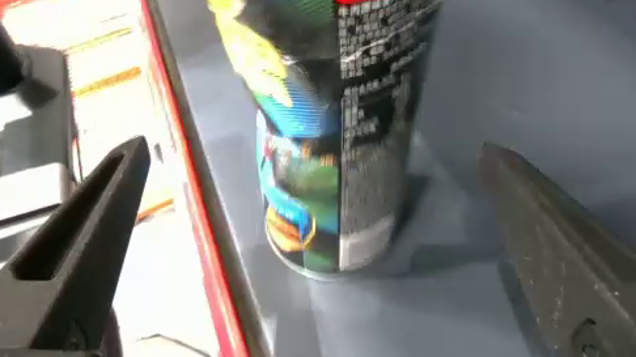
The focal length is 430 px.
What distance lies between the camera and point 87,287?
0.265 ft

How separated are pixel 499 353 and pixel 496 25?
225mm

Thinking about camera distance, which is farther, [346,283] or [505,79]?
[505,79]

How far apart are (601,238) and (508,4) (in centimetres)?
28.6

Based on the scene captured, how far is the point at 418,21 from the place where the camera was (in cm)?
9.2

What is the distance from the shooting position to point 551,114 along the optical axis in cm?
26.3

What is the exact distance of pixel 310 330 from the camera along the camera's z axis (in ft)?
0.64

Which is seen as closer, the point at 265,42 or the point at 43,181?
the point at 265,42

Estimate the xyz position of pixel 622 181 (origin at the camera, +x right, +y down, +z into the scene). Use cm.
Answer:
(15.8, 0.1, 23.6)

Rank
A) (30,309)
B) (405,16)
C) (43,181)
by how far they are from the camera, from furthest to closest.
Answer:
(43,181) > (405,16) > (30,309)

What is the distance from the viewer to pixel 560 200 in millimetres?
98

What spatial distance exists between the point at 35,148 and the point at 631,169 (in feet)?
1.56

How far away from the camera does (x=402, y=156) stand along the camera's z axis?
141 millimetres

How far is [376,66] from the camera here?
0.10 m

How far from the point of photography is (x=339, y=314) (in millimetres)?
199

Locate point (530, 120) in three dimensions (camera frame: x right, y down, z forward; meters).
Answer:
(0.124, -0.034, 0.260)

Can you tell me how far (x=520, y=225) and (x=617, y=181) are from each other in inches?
6.67

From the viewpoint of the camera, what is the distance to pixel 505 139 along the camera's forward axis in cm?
25.4

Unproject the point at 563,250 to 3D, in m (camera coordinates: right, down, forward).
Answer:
(0.048, 0.014, 0.089)

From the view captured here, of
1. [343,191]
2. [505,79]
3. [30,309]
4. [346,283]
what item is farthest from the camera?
[505,79]

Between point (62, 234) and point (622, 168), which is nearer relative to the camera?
point (62, 234)

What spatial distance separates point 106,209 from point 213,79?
0.20 m

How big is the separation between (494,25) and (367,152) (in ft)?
0.79
